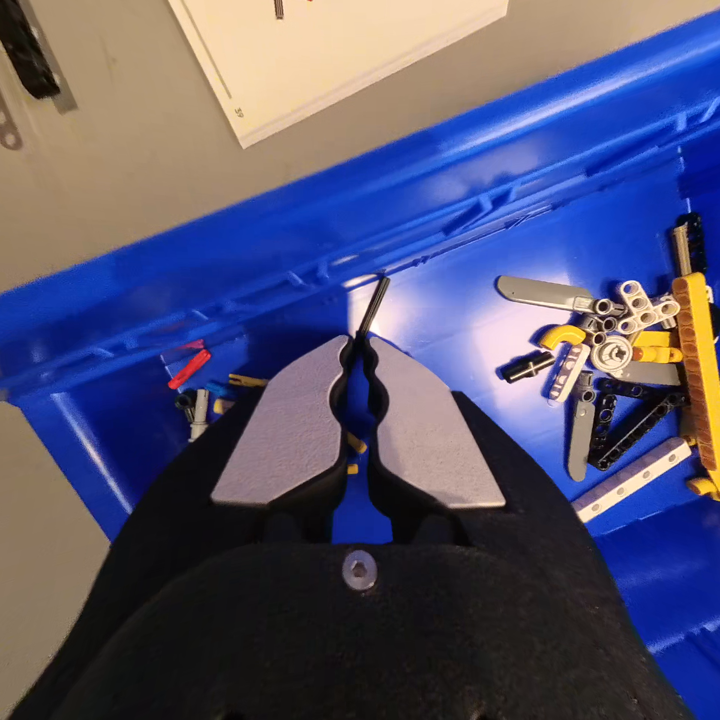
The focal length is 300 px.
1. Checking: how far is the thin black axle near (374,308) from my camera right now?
approx. 142mm
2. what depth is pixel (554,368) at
approx. 157mm
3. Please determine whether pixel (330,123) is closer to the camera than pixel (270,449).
no
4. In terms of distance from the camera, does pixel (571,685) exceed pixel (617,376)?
no
